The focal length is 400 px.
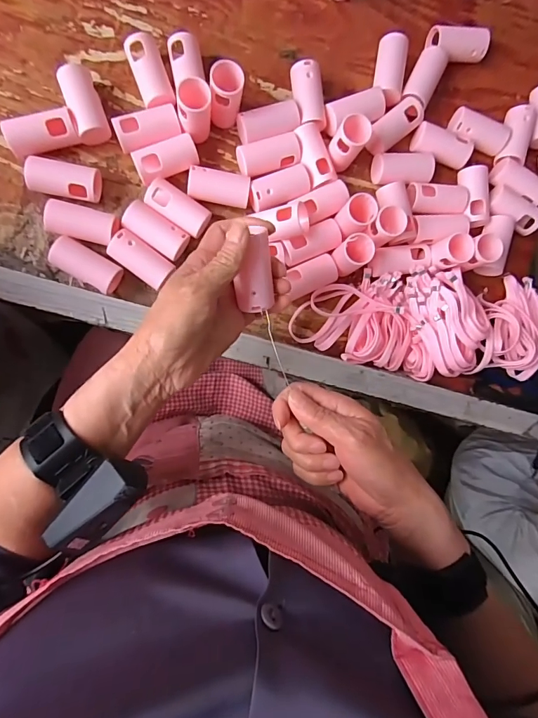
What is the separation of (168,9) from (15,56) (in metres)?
0.16

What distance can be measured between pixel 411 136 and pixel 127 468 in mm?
458

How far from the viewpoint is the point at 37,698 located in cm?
14.9

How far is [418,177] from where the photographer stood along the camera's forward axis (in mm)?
438

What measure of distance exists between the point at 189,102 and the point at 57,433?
310 mm

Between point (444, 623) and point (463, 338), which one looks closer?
point (444, 623)

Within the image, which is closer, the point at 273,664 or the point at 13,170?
the point at 273,664

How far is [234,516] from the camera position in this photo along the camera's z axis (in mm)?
228

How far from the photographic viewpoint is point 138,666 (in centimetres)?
15.8

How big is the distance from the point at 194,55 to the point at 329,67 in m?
0.15

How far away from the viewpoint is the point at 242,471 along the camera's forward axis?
35.3cm

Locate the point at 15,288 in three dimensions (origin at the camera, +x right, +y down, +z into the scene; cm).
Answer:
(-23.7, -6.6, 37.3)

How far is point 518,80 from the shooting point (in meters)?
0.48

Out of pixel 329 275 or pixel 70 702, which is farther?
pixel 329 275

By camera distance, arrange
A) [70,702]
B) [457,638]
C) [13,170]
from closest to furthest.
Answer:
1. [70,702]
2. [457,638]
3. [13,170]

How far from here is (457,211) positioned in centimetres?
44.0

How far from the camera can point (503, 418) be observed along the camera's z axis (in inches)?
18.05

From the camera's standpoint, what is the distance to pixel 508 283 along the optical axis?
461 mm

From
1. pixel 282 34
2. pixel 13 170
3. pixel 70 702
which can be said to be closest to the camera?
pixel 70 702

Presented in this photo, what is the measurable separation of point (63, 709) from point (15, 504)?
147 mm

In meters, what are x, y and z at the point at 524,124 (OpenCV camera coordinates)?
(0.287, -0.263, 0.449)

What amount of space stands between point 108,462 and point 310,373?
23.1 centimetres

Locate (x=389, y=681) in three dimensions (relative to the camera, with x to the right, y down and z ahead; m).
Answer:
(0.053, 0.142, 0.176)
